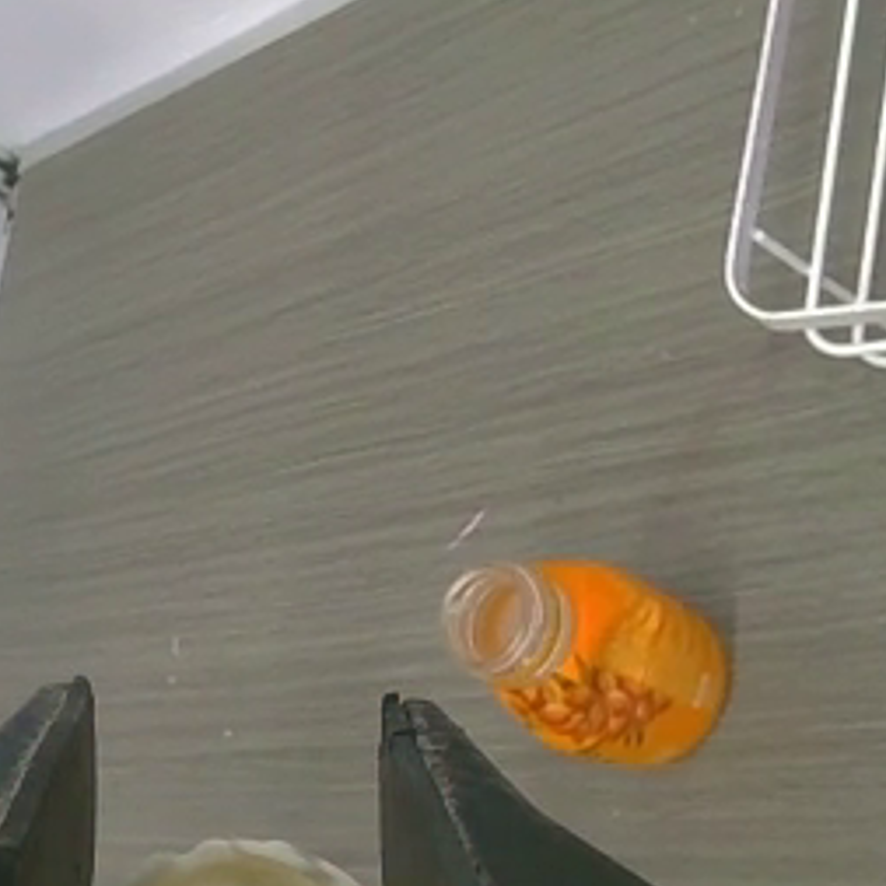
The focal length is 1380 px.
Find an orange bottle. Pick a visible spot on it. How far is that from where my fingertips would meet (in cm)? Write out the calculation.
Where the fingertips would meet: at (242, 731), depth ≈ 14.9 cm
Orange bottle: at (600, 663), depth ≈ 45.0 cm
Ahead = object depth - fingertip depth = 45.0 - 14.9 = 30.1 cm
Right of the fingertips ≈ 11.2 cm
Down from the fingertips ≈ 1.4 cm
Total distance = √(ahead² + right² + down²) = √(30.1² + 11.2² + 1.4²) = 32.1 cm
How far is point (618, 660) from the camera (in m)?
0.45
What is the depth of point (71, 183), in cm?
93.4
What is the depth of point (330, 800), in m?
0.61
